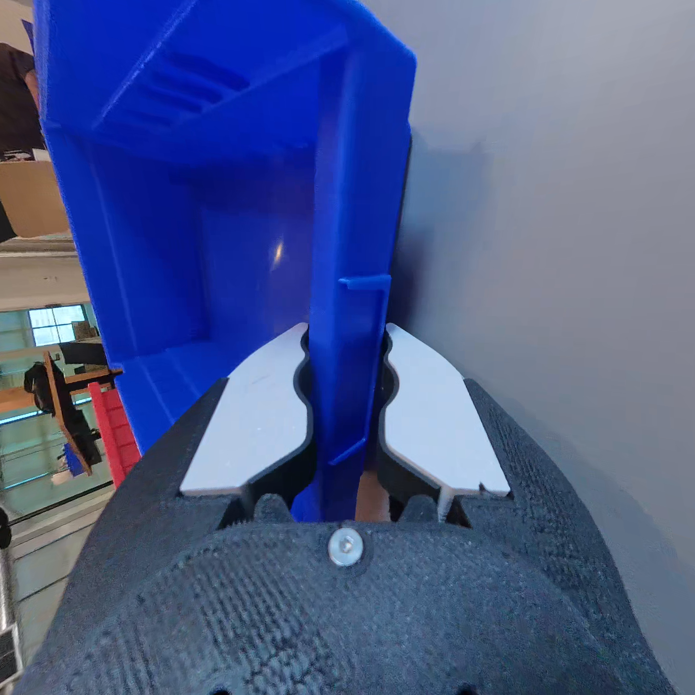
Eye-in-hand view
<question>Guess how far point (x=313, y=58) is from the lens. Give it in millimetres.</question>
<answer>84</answer>
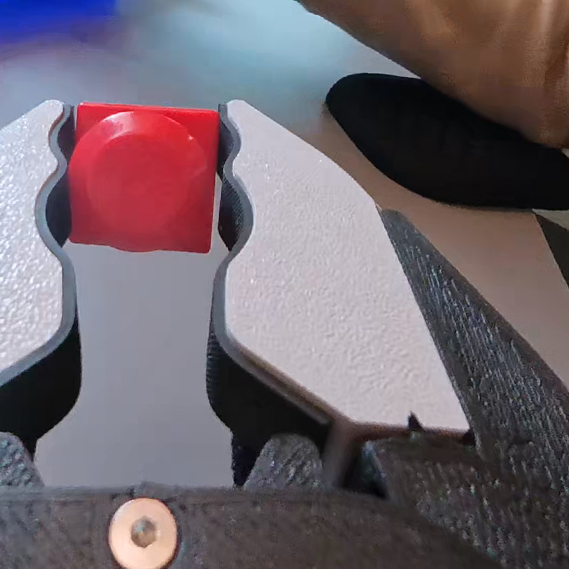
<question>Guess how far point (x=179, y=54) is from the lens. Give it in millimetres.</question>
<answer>374</answer>
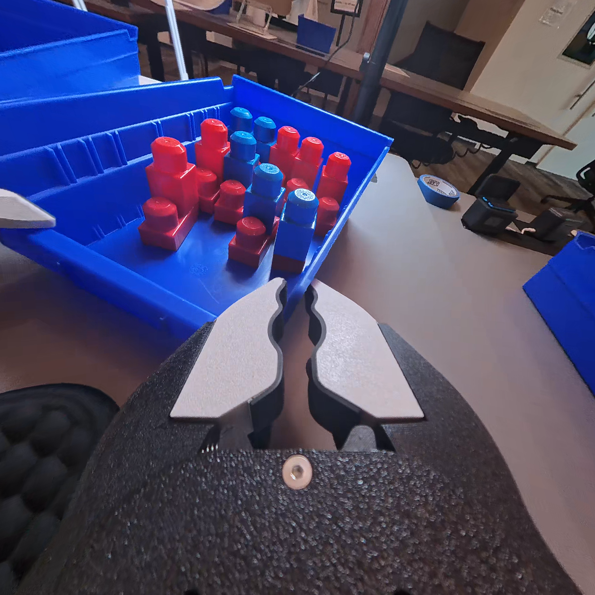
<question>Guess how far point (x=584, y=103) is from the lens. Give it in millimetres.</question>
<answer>3426</answer>
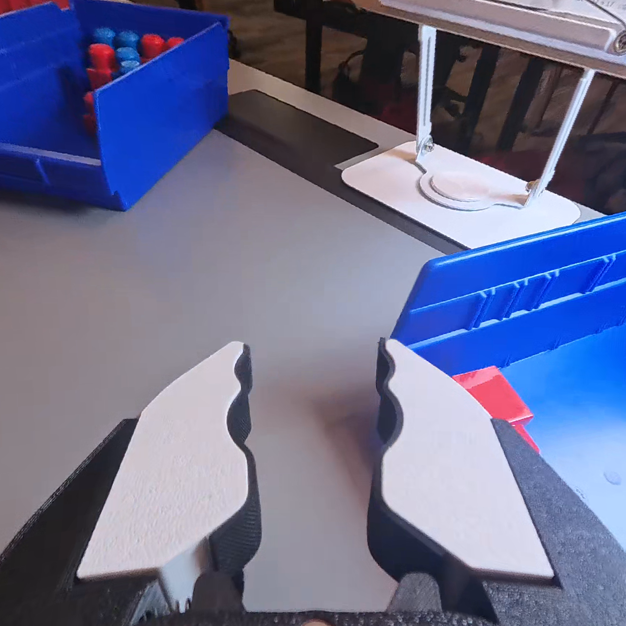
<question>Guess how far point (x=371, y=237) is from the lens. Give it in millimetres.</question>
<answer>391</answer>
